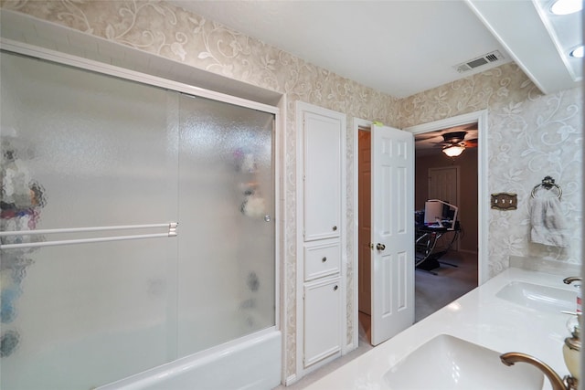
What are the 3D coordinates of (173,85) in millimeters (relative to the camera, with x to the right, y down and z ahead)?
(-714, -656, 1462)

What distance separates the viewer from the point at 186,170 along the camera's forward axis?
5.25 ft

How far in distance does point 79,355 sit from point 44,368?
14cm

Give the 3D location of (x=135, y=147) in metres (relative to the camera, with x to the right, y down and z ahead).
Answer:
(-0.92, -0.28, 1.44)

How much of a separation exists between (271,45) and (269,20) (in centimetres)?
26

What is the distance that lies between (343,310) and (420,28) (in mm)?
2152

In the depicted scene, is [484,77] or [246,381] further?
[484,77]

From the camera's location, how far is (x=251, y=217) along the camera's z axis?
6.06 feet

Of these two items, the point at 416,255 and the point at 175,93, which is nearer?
the point at 175,93

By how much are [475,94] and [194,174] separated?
7.79 feet

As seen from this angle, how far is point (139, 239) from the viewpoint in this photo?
1483 mm

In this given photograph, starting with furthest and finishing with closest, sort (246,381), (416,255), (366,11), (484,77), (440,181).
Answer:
(440,181), (416,255), (484,77), (246,381), (366,11)

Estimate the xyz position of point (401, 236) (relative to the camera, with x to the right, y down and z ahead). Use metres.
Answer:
(1.10, 0.41, 2.46)

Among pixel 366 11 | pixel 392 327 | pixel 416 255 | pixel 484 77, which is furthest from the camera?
pixel 416 255

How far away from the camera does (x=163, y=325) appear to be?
1525mm

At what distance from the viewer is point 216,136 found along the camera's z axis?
5.52ft

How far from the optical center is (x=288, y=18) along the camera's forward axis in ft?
4.78

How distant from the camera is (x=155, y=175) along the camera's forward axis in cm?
151

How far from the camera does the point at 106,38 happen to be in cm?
121

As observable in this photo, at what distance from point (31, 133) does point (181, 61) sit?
0.81 m

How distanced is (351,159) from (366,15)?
108 cm

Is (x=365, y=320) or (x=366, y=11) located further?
(x=365, y=320)

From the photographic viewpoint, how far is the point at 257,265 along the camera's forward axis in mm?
1851
